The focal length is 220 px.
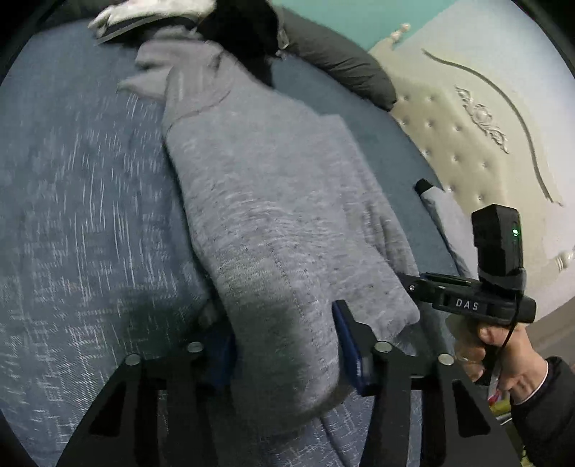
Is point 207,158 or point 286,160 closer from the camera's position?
point 207,158

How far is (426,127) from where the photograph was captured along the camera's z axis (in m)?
0.75

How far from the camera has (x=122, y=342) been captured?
0.264ft

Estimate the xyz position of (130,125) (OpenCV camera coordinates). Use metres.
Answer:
(-0.132, -0.098, 0.130)

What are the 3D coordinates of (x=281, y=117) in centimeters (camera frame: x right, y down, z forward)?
(-0.6, -12.2, 19.0)

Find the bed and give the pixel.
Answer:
(72, 222)

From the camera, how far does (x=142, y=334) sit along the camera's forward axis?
3.50 inches

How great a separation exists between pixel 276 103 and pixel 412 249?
1.052ft

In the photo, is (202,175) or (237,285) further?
(202,175)

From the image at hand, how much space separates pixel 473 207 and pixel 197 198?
96.2cm

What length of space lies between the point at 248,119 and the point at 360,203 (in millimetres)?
124

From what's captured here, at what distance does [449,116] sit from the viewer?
64.8 cm

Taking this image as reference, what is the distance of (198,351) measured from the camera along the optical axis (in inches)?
2.73

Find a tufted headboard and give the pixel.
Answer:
(478, 143)

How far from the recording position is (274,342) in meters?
0.08

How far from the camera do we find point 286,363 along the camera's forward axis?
0.08 meters

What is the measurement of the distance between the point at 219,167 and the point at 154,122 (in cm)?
9.9

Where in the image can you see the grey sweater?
[273,201]

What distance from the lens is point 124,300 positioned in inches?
3.56

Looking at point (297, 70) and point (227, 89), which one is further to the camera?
point (297, 70)
